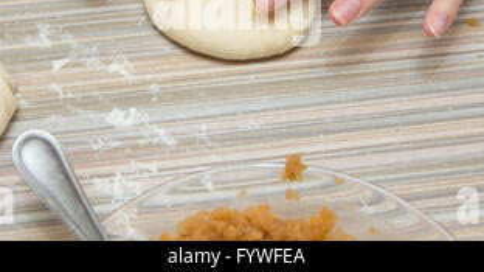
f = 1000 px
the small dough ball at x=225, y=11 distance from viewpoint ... 557 mm
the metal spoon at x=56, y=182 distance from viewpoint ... 489 mm
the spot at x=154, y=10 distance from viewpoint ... 565 mm
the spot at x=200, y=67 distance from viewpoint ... 563 mm
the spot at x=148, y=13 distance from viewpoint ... 575 mm
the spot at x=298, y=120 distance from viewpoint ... 545 mm
